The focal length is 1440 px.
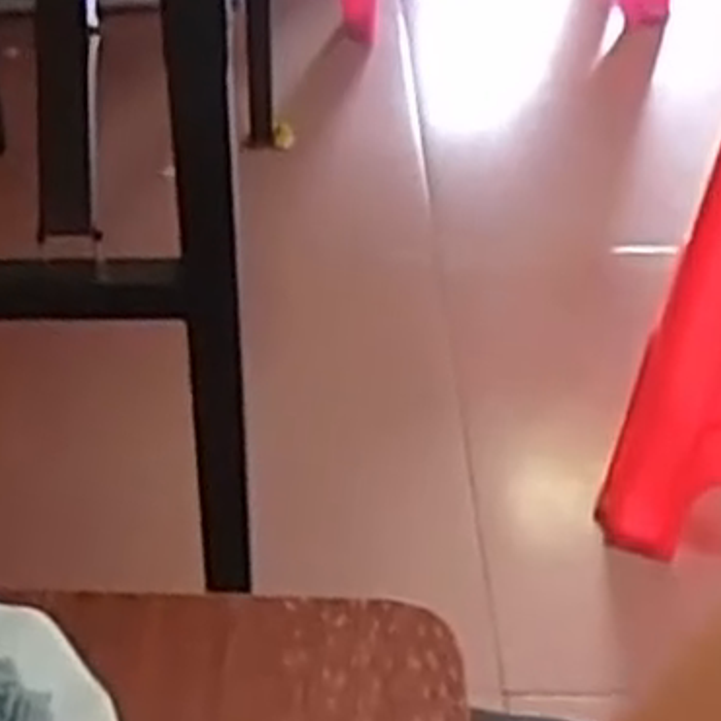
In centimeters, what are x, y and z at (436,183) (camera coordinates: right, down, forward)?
(9.7, -23.0, 187.4)

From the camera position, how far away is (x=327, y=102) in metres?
1.79

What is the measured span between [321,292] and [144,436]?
31.0 centimetres

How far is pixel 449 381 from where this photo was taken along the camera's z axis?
6.688ft

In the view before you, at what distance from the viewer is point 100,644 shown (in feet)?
1.76

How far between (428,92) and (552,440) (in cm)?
53.2

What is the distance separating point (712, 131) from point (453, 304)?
476 millimetres

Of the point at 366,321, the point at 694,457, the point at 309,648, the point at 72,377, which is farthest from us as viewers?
the point at 366,321

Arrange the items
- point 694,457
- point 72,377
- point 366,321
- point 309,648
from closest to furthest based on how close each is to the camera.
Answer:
point 309,648 → point 694,457 → point 72,377 → point 366,321

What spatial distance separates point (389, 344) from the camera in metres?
1.98

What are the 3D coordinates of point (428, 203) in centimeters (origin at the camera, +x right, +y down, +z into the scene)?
(8.7, -20.5, 187.6)

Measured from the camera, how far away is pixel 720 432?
122.2 cm

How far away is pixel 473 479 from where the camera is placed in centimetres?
213.4

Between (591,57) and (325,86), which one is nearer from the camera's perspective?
(325,86)

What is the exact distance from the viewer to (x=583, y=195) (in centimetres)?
196.9

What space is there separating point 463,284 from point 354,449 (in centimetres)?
30.6

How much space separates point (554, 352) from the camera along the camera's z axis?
203.7 cm

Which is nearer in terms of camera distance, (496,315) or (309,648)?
(309,648)

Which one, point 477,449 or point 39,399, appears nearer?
point 39,399

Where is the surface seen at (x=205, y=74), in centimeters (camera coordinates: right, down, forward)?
(-7.6, -14.1, 69.9)

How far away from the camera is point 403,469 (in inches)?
83.06

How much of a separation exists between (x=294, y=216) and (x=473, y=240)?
0.24m

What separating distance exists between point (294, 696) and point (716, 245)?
714 mm
